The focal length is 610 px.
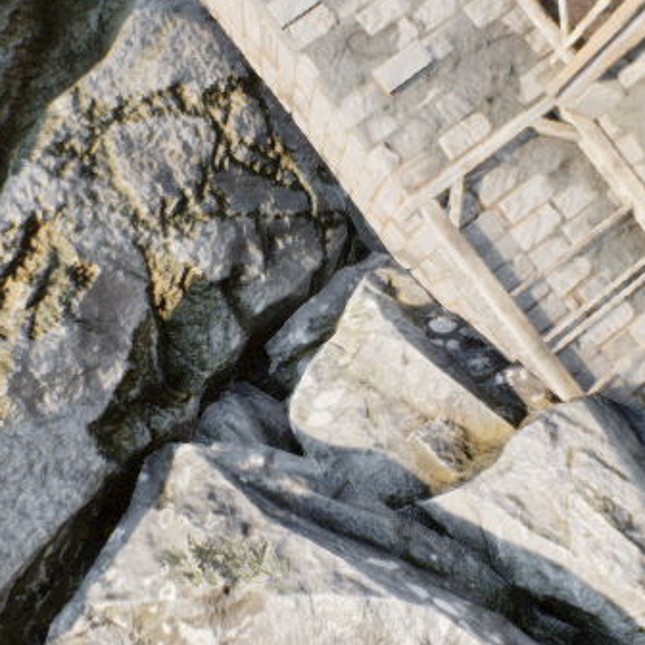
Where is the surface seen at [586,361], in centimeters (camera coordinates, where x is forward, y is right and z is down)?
(784, 334, 52)

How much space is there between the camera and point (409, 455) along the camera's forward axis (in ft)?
25.2

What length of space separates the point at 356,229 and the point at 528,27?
12.7ft

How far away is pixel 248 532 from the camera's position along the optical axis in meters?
6.56

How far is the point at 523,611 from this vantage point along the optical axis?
20.7ft

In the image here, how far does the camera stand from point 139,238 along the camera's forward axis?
8328 millimetres

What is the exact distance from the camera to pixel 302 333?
30.4ft

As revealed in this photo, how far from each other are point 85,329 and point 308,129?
174 inches

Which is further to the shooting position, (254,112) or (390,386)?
(254,112)

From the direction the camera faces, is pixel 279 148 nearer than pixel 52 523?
No

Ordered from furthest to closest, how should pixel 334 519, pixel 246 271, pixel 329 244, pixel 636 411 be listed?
pixel 329 244 > pixel 246 271 > pixel 636 411 > pixel 334 519

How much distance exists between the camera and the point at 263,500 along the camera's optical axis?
6964mm

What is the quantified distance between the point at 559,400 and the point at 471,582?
2634 mm

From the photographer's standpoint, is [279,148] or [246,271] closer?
[246,271]

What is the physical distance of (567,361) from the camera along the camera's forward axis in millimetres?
7821

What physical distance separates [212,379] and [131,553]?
101 inches

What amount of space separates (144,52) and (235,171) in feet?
7.12

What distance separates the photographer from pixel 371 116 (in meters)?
7.96

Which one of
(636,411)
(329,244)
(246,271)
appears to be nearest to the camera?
(636,411)

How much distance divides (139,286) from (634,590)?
6.63m

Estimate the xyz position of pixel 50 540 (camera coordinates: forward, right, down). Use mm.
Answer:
(6889, -3133, 2517)

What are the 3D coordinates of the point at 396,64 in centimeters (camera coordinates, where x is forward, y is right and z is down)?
(794, 92, -323)

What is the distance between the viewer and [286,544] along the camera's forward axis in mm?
6296
